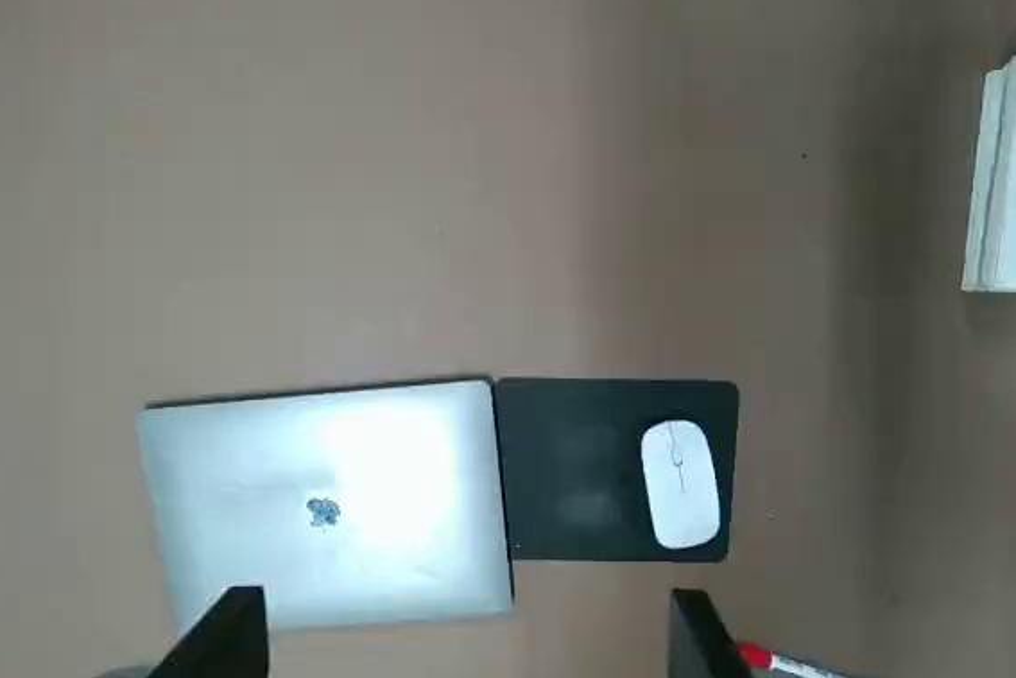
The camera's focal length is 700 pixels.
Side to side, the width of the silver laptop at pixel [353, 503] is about 20.8 centimeters.
